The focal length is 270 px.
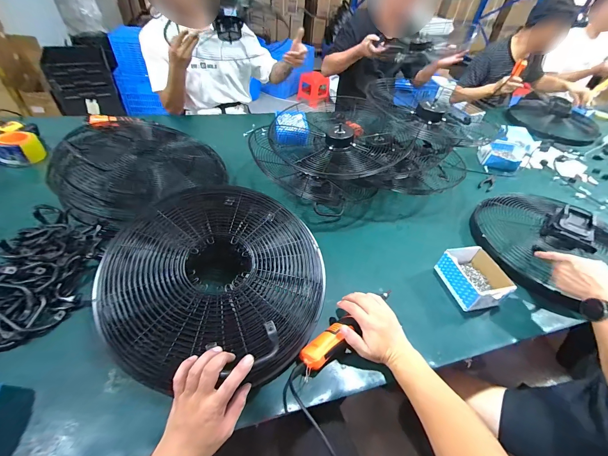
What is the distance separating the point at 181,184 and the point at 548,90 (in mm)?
2323

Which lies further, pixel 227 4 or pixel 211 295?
pixel 227 4

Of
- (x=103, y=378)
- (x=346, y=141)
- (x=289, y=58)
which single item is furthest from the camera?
(x=289, y=58)

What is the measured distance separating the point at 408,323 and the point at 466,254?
0.882 feet

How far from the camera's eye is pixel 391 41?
1.424 metres

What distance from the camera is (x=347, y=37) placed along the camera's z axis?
154.5 cm

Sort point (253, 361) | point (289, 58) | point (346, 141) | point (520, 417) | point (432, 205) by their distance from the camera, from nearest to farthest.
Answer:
point (253, 361) < point (520, 417) < point (346, 141) < point (432, 205) < point (289, 58)

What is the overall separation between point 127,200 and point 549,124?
2.198 metres

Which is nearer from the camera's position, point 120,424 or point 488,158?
point 120,424

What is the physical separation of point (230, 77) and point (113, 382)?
1.401 metres

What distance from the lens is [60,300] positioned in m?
0.565

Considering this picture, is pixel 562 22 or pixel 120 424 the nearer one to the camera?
pixel 120 424

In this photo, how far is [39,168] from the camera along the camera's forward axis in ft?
3.003

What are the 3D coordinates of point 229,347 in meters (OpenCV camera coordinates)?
(-0.126, 0.202, 0.463)

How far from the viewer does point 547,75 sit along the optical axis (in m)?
1.786

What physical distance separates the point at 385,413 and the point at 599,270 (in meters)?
0.871

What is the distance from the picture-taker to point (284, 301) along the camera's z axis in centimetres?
53.0

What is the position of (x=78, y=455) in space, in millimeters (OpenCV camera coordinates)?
(-325, 328, 392)

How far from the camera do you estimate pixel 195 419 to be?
0.385 metres

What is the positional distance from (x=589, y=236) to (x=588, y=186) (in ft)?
1.908

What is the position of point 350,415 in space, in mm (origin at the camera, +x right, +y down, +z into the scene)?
(190, 772, 1120)

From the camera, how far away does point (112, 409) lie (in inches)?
17.10

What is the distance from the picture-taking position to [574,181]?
1.136 metres
